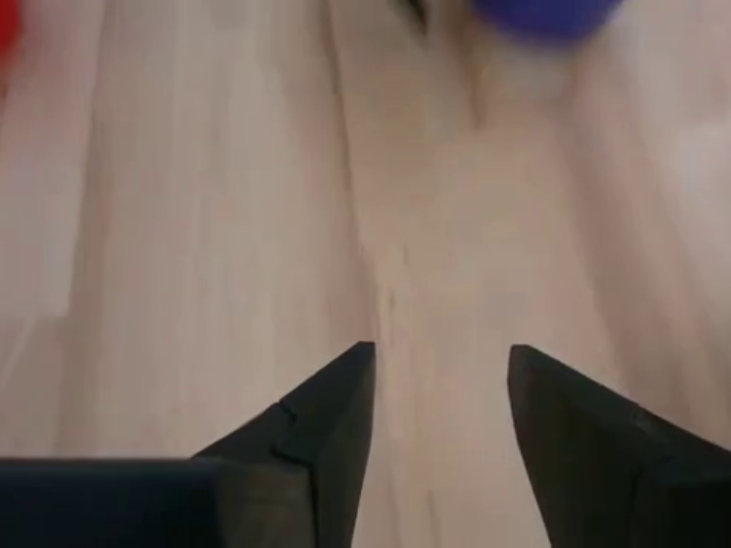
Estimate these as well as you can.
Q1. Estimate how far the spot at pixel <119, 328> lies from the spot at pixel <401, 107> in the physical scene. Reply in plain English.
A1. The spot at pixel <401, 107> and the spot at pixel <119, 328> sit about 18.8 cm from each other.

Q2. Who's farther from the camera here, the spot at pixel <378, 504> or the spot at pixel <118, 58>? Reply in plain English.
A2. Of the spot at pixel <378, 504> and the spot at pixel <118, 58>, the one sitting further away is the spot at pixel <118, 58>.

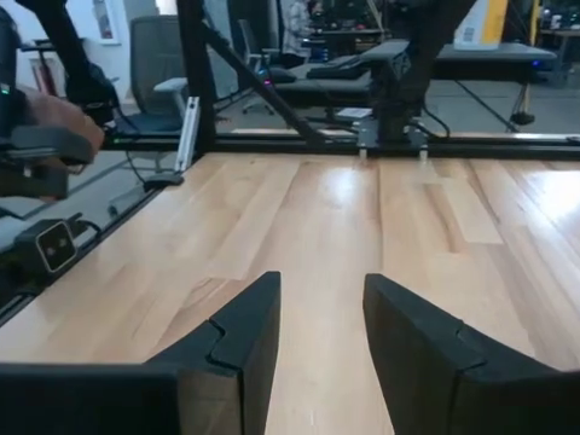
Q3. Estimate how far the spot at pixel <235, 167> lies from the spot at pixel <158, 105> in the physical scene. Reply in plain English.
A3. The spot at pixel <158, 105> and the spot at pixel <235, 167> sit about 179.1 cm from each other.

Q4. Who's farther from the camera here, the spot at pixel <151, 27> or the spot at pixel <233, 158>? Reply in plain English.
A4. Of the spot at pixel <151, 27> and the spot at pixel <233, 158>, the one sitting further away is the spot at pixel <151, 27>.

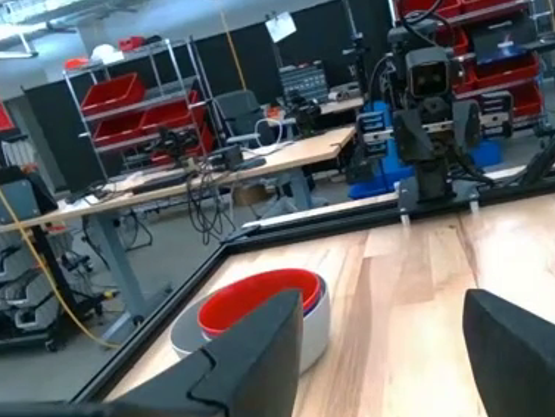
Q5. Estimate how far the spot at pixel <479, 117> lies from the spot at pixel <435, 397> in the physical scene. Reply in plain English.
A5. The spot at pixel <435, 397> and the spot at pixel <479, 117> sit about 33.5 cm from each other.

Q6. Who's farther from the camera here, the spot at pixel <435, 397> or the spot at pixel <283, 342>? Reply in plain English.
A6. Of the spot at pixel <435, 397> and the spot at pixel <283, 342>, the one sitting further away is the spot at pixel <435, 397>.

